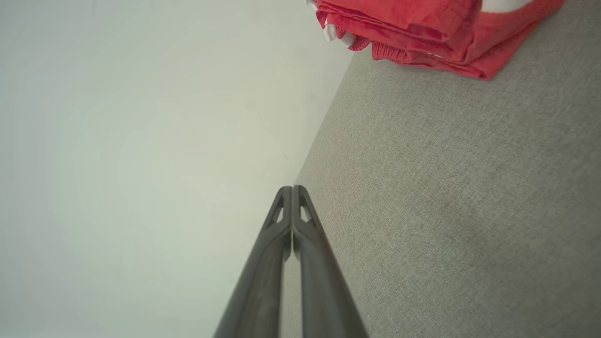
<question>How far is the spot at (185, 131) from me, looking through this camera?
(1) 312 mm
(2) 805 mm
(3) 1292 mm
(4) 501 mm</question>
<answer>(4) 501 mm</answer>
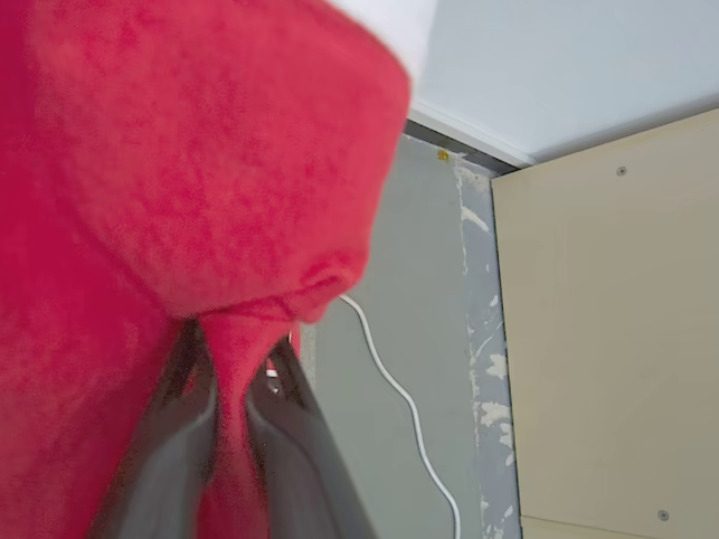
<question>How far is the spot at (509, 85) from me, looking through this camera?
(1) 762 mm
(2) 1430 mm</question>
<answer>(1) 762 mm</answer>
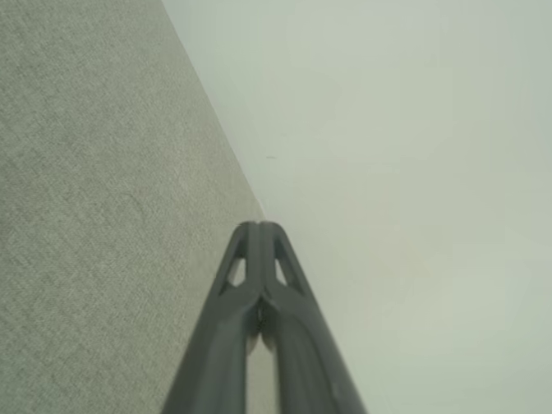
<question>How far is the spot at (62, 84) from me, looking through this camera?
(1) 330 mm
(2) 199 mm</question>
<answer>(2) 199 mm</answer>
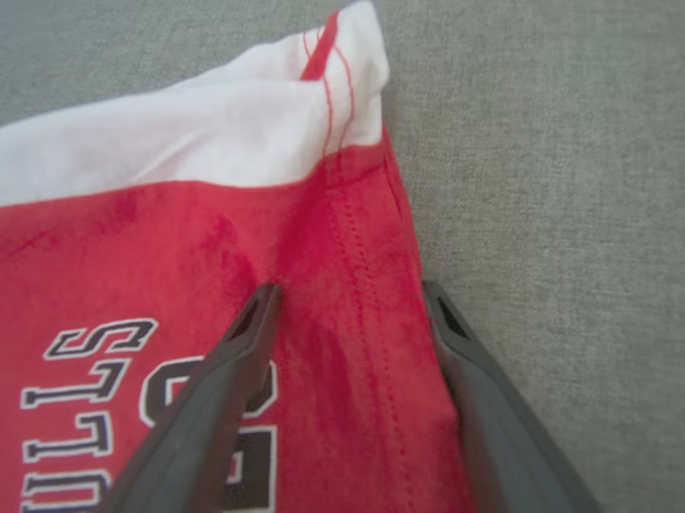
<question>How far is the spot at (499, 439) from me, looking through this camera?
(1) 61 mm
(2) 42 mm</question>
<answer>(1) 61 mm</answer>
